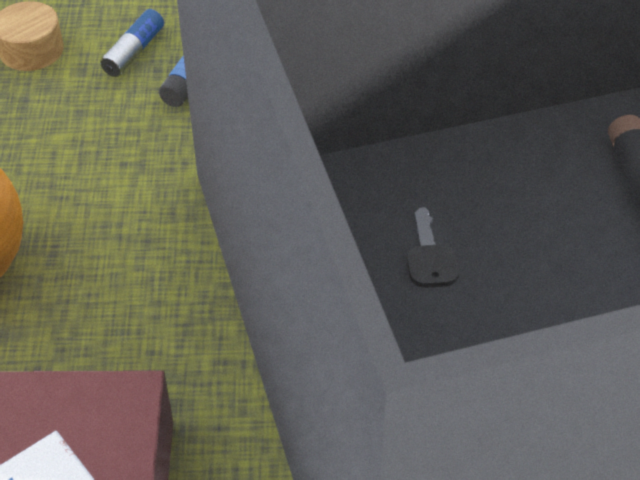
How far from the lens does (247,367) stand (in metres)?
0.575

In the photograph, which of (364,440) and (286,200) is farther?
(286,200)

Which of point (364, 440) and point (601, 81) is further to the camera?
point (601, 81)

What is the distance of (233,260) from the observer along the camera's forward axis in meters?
0.576

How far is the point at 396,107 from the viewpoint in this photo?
0.652 meters

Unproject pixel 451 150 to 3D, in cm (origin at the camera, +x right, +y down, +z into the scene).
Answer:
(7.2, -4.9, 66.5)

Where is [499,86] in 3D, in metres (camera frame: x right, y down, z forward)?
(0.099, -0.084, 0.663)

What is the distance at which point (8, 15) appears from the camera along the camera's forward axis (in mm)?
712

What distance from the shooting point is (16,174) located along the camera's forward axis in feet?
2.160

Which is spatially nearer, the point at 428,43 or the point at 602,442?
the point at 602,442

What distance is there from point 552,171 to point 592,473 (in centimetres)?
30.6

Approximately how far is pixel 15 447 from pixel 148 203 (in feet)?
0.603

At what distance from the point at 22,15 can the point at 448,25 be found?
0.260 meters

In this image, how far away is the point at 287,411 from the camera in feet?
1.646

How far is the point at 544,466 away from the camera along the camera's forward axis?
35.9cm

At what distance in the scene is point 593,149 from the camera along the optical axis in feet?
2.182

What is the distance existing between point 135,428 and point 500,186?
250 millimetres
